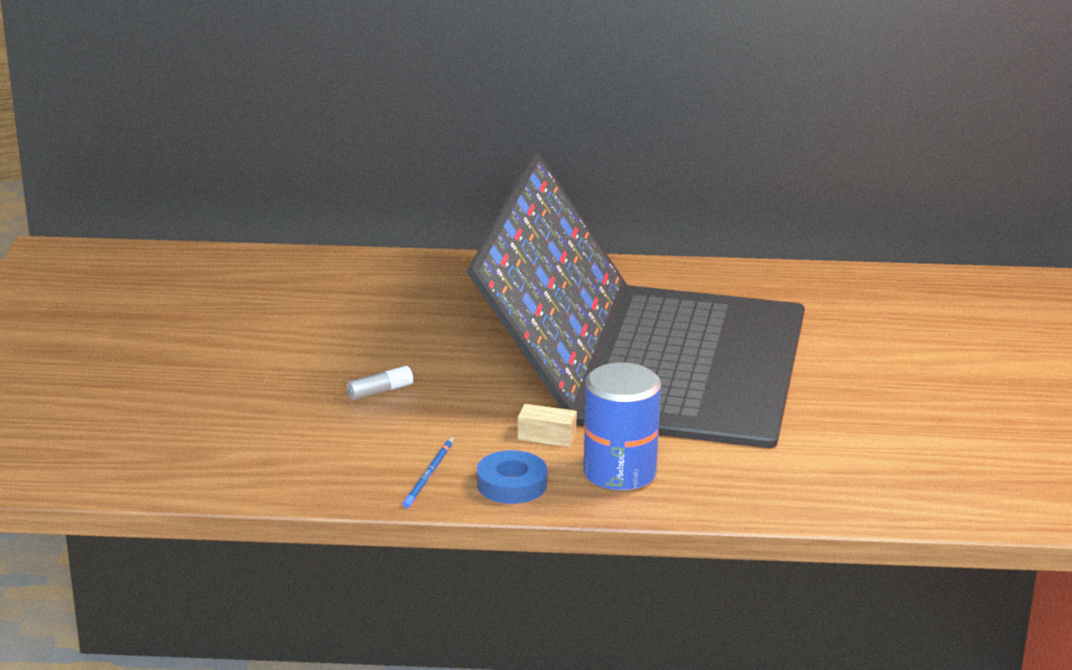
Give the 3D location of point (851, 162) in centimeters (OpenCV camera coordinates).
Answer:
(39.2, -21.4, 244.9)

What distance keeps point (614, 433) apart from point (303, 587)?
997 mm

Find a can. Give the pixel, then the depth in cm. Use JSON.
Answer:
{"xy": [621, 426], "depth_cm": 191.6}

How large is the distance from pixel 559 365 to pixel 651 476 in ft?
0.605

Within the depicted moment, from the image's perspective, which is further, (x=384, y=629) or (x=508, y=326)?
(x=384, y=629)

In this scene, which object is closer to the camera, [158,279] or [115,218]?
[158,279]

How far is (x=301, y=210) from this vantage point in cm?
251.7

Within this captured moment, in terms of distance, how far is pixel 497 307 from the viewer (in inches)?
79.58

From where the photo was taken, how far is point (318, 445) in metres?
2.029

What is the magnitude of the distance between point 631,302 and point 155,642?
3.257 feet

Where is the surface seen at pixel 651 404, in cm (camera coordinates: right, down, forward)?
(11.3, 6.8, 191.9)

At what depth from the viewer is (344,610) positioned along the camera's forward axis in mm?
2808

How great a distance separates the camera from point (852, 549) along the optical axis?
189.3cm

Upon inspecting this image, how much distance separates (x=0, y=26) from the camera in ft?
13.807

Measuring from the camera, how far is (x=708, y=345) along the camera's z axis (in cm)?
220.1

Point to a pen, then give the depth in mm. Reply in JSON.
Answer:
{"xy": [428, 472], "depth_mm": 1970}

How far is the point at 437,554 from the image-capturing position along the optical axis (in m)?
2.755

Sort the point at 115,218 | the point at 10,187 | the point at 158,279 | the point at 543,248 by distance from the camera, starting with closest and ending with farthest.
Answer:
the point at 543,248
the point at 158,279
the point at 115,218
the point at 10,187

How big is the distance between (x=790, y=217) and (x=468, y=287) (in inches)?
17.08
